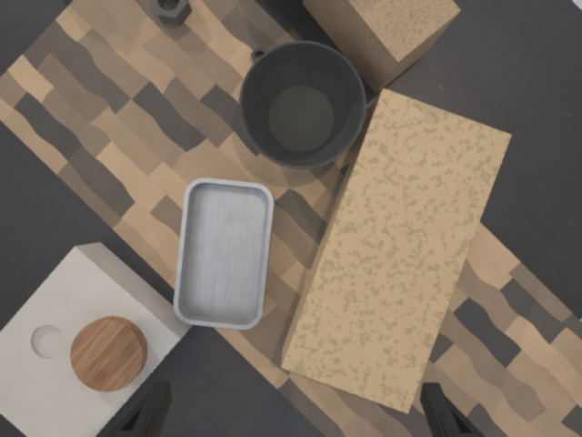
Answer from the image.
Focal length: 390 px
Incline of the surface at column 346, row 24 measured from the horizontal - 90°
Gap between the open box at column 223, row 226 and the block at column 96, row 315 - 5 mm
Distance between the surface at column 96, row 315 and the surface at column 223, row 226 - 109 mm
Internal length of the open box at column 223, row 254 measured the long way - 102 mm
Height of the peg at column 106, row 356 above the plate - 10 mm
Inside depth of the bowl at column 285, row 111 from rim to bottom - 39 mm
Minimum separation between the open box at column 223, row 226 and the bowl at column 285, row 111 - 19 mm
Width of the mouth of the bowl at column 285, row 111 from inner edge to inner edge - 83 mm
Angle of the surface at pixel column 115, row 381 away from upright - 90°
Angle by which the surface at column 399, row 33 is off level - 0°
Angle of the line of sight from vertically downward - 1°
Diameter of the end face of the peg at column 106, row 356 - 50 mm
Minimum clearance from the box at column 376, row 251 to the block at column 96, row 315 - 73 mm
